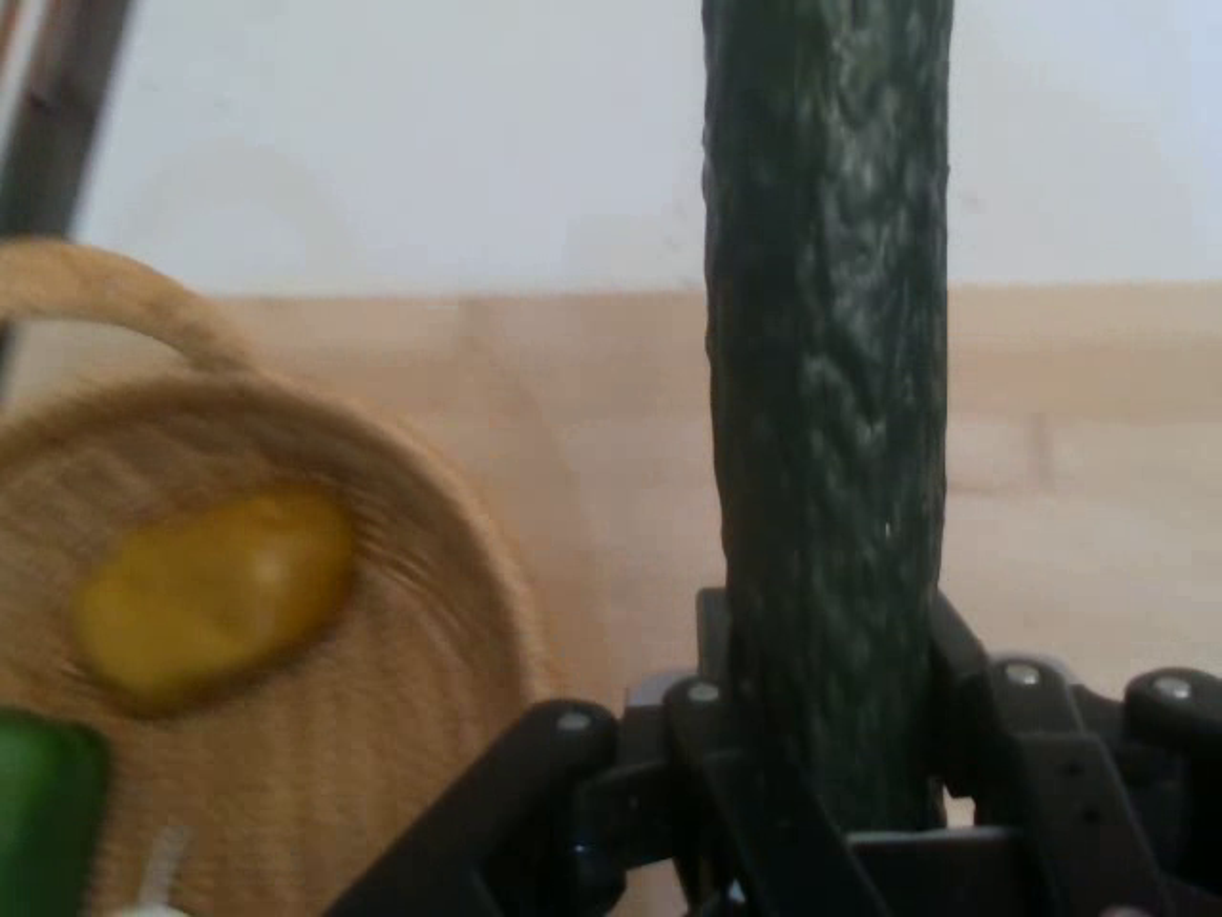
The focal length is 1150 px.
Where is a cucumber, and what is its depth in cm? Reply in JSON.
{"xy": [825, 104], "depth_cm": 13.4}
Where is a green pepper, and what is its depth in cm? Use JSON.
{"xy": [52, 763], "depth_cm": 34.1}
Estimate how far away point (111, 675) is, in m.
0.347
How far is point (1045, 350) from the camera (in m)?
0.367
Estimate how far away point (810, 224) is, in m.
0.137
